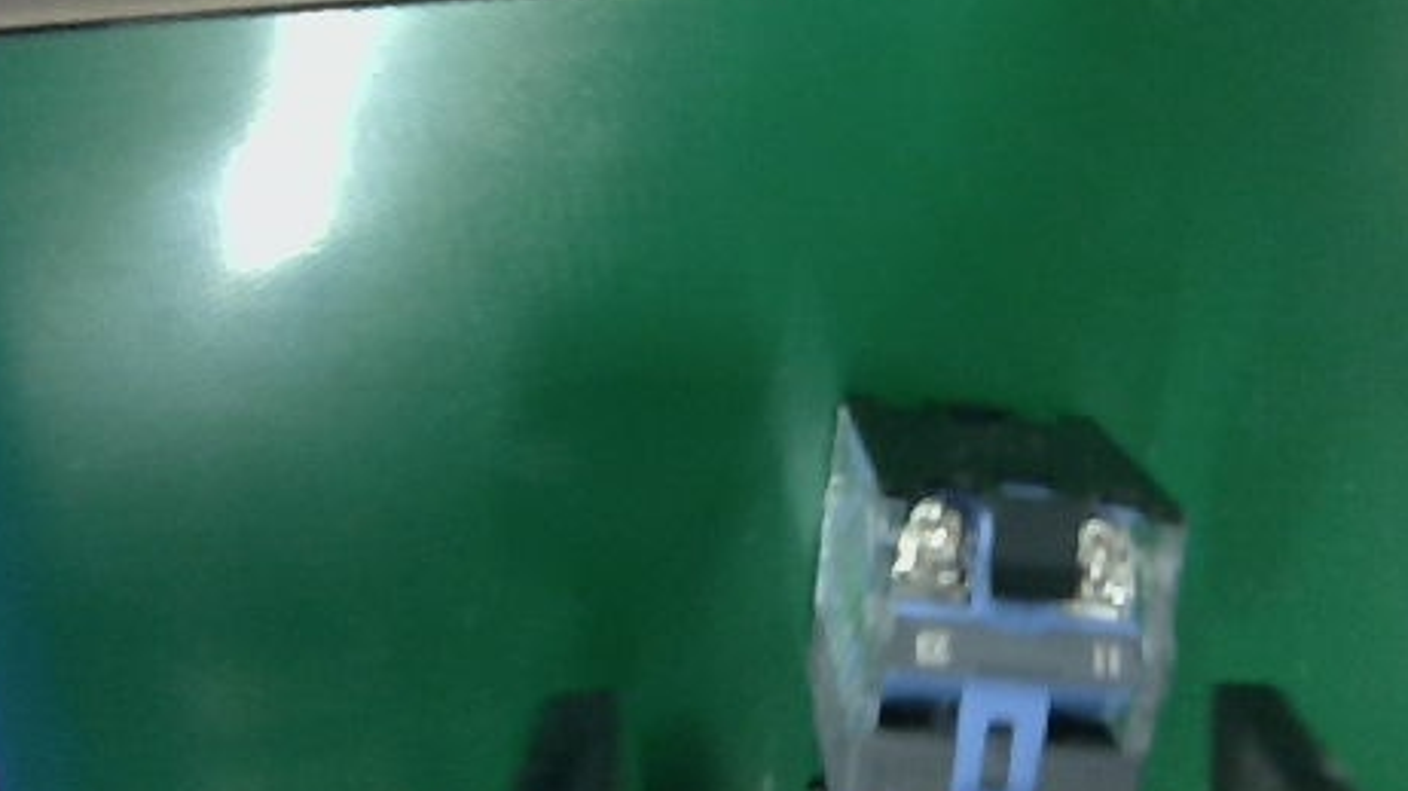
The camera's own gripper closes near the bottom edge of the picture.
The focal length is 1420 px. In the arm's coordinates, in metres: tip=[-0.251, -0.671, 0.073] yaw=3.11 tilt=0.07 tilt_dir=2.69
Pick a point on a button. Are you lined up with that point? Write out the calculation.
Button: pixel (997, 642)
Spot straight below the gripper: (906, 757)
Gap right in the image ~ 0.006 m
Gap up in the image ~ 0.022 m
Image right, in the arm's axes = (cos(yaw), sin(yaw)) = (cos(3.11), sin(3.11)) = (-1.000, 0.032)
Image up, in the arm's axes = (-sin(yaw), cos(yaw)) = (-0.032, -1.000)
Move = gap right * image right + gap up * image up = 0.006 * (-1.000, 0.032) + 0.022 * (-0.032, -1.000) = (-0.007, -0.022) m
Target = tip + move = (-0.251, -0.671) + (-0.007, -0.022) = (-0.258, -0.693) m
Distance to move = sqrt((-0.007)**2 + (-0.022)**2) = 0.023 m
Lined up (within 0.02 m)? 0.023 >= 0.02, so no
